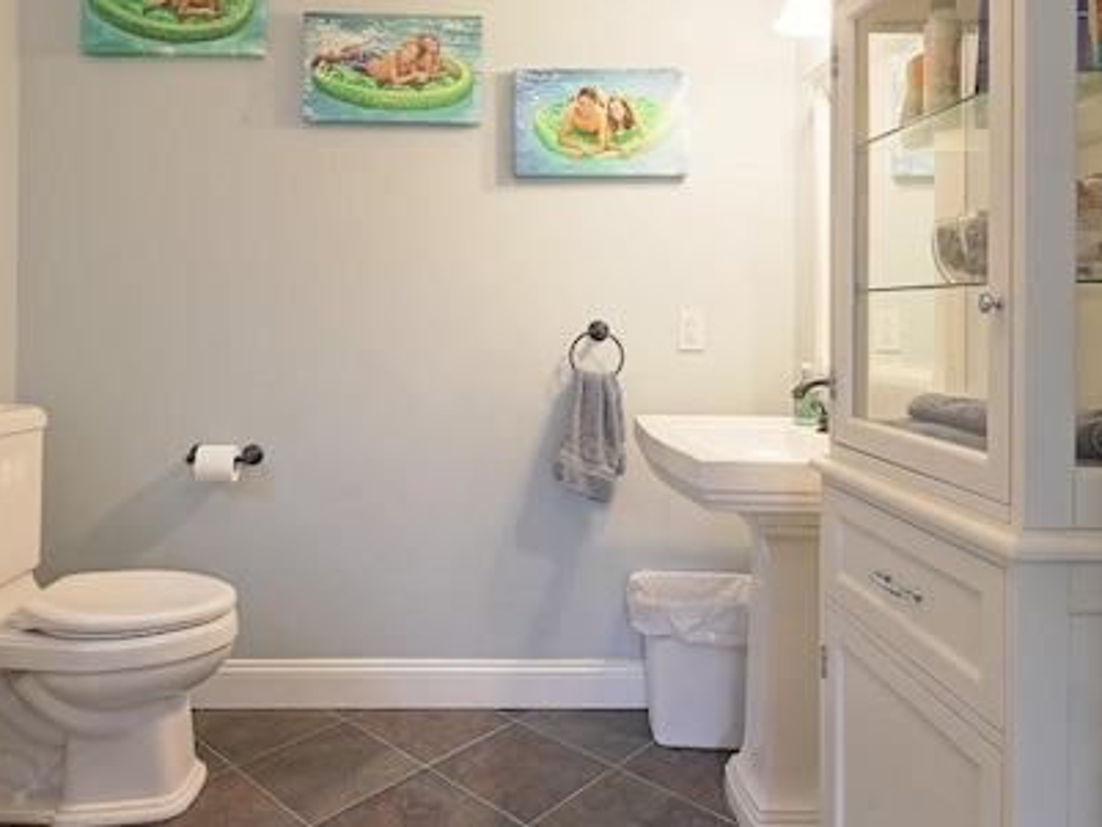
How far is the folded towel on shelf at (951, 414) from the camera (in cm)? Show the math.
Edges: (907, 404), (987, 420)
Actual size ≈ 10.5 cm
Apparent size = √((987 − 907)² + (420 − 404)²) = 82 px
Focal length ≈ 740 px
Distance from the camera = focal length × actual size ÷ apparent size = 740 × 10.5 ÷ 82 = 94.8 cm
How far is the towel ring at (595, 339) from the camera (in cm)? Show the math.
Edges: (566, 354), (626, 354)
Actual size ≈ 17.0 cm
Apparent size = 626 − 566 = 60 px
Distance from the camera = focal length × actual size ÷ apparent size = 740 × 17.0 ÷ 60 = 209.7 cm
